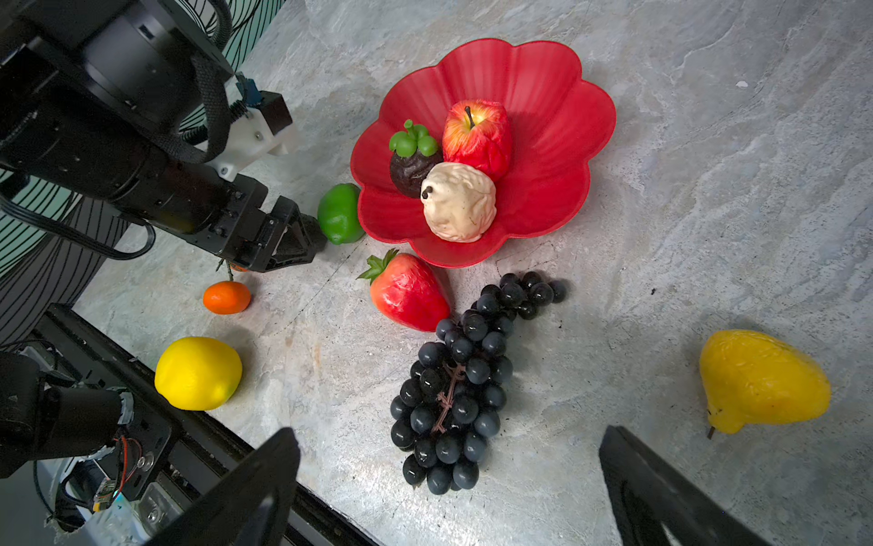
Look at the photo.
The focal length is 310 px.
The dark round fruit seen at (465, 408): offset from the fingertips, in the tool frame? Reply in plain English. It's 13 millimetres to the right, 86 millimetres down and 85 millimetres forward in the gripper's frame.
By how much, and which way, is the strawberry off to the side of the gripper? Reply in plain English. 32 millimetres to the left or so.
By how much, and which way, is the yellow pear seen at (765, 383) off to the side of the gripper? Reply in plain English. 173 millimetres to the right or so.
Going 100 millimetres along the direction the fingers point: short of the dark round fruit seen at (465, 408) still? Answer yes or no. no
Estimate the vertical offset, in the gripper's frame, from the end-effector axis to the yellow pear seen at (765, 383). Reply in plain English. The up/down offset of the yellow pear seen at (765, 383) from the tool axis, in the tool frame, is 39 millimetres down.
